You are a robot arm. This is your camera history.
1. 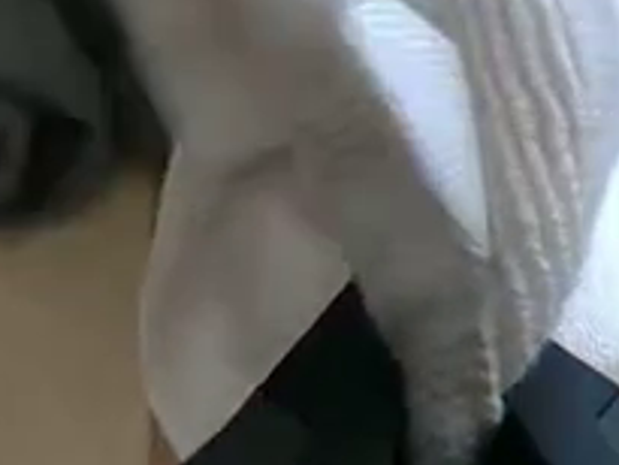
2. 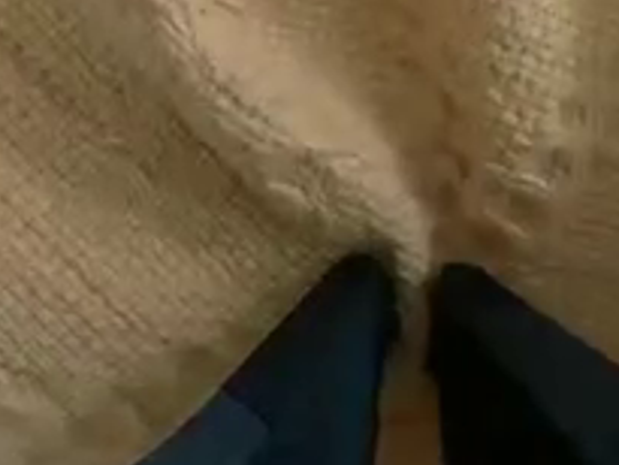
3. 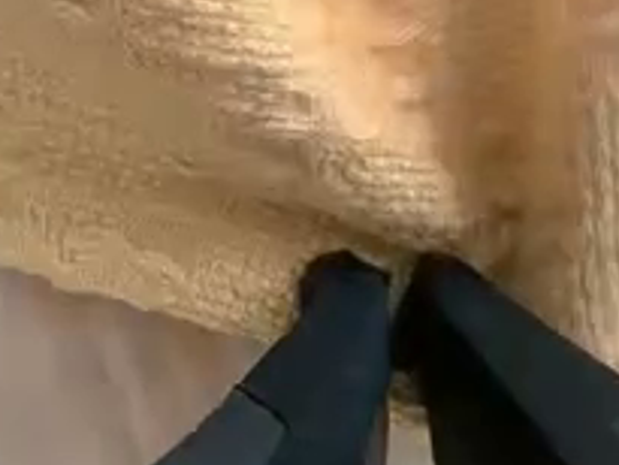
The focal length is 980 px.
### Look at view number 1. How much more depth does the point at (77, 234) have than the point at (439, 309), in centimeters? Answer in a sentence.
The point at (77, 234) sits 25.5 cm further back.

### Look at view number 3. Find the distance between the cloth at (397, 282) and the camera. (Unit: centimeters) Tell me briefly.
10.3 cm.

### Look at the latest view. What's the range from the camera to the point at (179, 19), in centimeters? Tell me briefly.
Around 9.0 cm.

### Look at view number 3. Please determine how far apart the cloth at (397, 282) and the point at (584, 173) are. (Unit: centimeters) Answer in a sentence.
I'd say 2.2 cm.

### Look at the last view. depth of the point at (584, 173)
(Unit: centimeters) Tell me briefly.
Roughly 9.7 cm from the viewpoint.

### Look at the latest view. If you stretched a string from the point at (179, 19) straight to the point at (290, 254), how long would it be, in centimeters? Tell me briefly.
Roughly 2.7 cm in a straight line.

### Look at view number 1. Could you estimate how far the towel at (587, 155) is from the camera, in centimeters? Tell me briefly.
9.2 cm or so.

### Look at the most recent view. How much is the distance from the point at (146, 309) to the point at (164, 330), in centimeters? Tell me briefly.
Roughly 0.3 cm in a straight line.

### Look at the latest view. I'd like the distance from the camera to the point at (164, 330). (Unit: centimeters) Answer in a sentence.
I'd say 10.4 cm.

